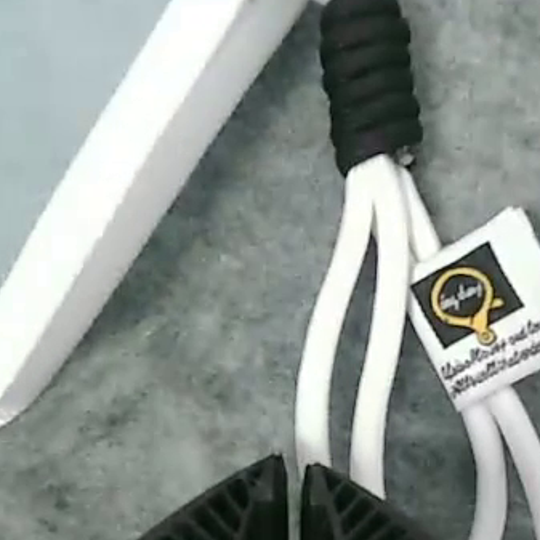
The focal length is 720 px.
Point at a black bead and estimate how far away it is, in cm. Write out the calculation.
Pixel: (369, 80)
Endpoints: (322, 84), (413, 73)
Span in the image = sqrt((413 - 322)^2 + (84 - 73)^2) = 92 px
True span: about 2.0 cm
Distance = focal length * true span / span in the image = 720 * 2.0 / 92 = 15.7 cm
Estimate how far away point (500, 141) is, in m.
0.156
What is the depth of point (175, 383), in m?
0.169
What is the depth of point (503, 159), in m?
0.155
